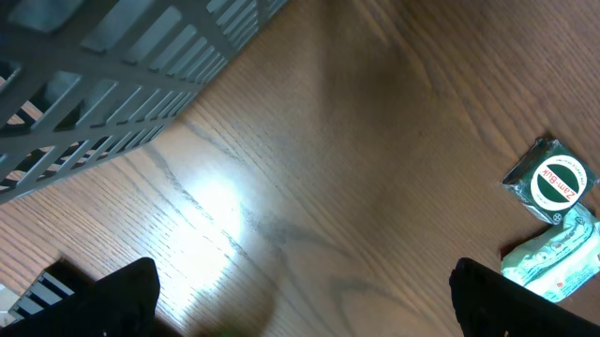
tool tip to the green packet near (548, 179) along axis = 19.3 cm.
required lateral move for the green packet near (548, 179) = Right.
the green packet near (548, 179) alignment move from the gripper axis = Right by 24.4 cm, then down by 6.8 cm.
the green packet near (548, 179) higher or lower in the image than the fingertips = Higher.
